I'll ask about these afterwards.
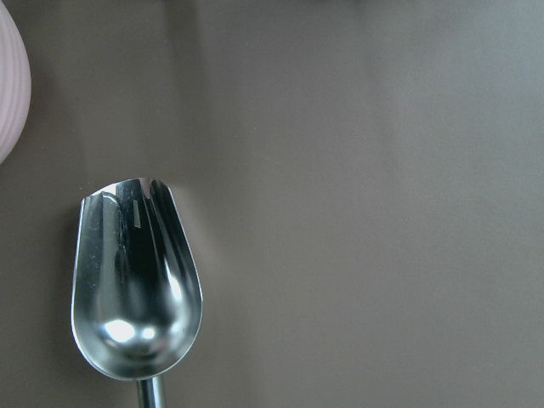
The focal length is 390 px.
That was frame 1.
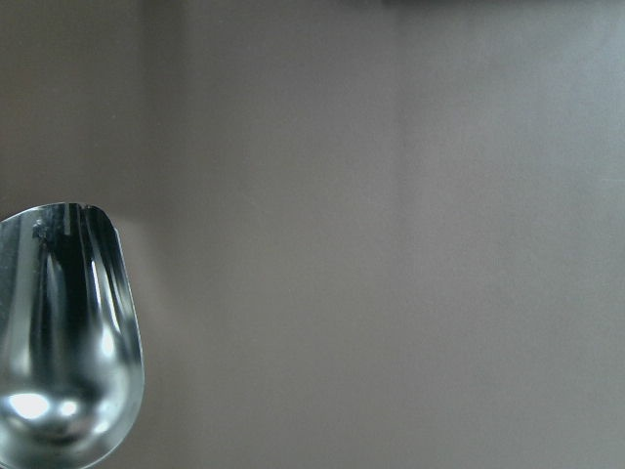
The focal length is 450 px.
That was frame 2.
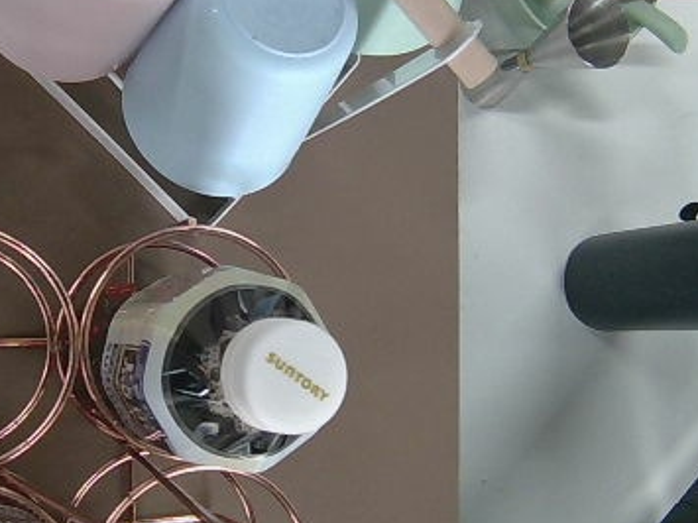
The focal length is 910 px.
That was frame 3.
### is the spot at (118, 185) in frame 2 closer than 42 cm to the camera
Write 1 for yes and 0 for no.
1

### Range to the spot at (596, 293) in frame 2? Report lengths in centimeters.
I'd say 30.9 cm.

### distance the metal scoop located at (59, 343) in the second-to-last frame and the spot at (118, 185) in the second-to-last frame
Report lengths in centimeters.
Approximately 9.6 cm.

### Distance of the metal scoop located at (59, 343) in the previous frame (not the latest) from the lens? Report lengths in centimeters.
Close to 25.4 cm.

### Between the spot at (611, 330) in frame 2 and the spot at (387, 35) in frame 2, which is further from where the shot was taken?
The spot at (611, 330) in frame 2 is the more distant one.

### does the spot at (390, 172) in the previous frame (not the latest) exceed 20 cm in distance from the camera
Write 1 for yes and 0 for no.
1

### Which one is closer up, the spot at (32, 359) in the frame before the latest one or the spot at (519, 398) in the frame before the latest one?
The closer one is the spot at (32, 359) in the frame before the latest one.

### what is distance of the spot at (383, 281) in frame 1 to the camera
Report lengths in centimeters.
Estimated at 31.4 cm.

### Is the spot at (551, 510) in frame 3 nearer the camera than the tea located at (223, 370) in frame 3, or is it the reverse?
The tea located at (223, 370) in frame 3 is nearer the lens.

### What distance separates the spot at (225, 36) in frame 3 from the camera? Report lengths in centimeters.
Depth: 30.0 cm.

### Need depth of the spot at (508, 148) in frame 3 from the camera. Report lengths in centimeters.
The depth is 66.9 cm.

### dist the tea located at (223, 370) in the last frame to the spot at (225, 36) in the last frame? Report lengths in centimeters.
It's about 11.7 cm.

